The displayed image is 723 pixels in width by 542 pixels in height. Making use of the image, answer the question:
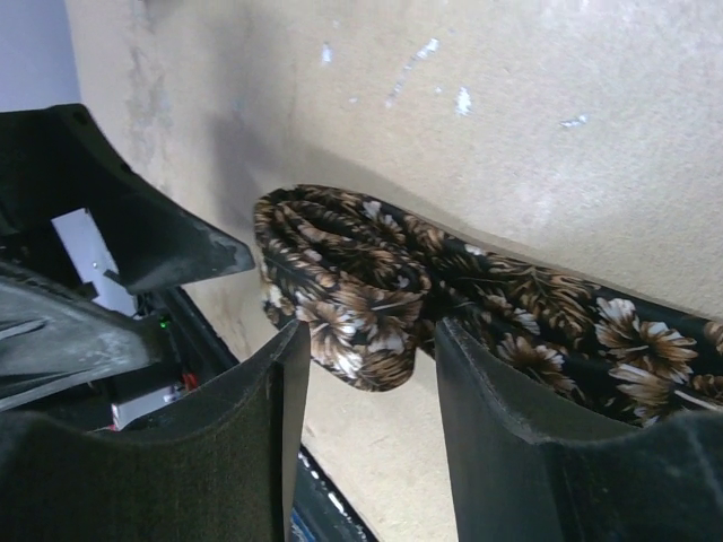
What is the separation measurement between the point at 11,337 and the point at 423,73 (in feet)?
0.52

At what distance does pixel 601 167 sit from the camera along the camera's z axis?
0.12 metres

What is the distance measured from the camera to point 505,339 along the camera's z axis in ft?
0.48

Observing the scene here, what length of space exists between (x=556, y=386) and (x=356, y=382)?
0.06 meters

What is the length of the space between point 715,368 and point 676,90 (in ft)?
0.20

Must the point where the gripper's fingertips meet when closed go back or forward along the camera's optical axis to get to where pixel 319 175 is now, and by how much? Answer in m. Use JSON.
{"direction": "forward", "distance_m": 0.068}

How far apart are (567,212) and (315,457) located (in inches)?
8.97

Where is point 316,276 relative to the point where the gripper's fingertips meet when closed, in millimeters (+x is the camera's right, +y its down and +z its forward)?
(-18, -16, 11)

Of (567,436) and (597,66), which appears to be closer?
(567,436)

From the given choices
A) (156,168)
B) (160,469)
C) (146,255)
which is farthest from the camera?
(156,168)

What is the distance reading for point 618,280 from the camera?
12.4 cm

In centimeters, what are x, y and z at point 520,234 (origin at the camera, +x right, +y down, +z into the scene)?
(4.7, -1.1, 14.4)

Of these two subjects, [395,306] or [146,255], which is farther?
[146,255]

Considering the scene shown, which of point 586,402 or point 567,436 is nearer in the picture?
point 567,436

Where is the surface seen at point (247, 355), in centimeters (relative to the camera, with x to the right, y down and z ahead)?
(-7.8, 5.8, 34.0)

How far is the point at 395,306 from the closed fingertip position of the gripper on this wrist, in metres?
0.01

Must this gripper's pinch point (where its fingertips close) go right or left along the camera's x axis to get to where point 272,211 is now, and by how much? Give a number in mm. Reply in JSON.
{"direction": "left", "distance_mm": 37}

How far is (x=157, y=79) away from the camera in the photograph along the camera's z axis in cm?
33.4

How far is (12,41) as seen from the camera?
18.55 inches

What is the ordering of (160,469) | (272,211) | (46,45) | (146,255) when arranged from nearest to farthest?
1. (160,469)
2. (272,211)
3. (146,255)
4. (46,45)

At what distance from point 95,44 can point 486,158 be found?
416 millimetres

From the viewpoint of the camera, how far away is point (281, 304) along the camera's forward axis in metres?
0.18

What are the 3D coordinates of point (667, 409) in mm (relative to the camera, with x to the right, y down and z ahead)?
(74, 34, 115)

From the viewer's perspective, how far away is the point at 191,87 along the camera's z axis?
297mm

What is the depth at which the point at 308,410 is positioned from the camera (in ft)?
0.94

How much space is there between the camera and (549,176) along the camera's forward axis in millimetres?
132

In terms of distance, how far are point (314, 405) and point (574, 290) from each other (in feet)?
0.61
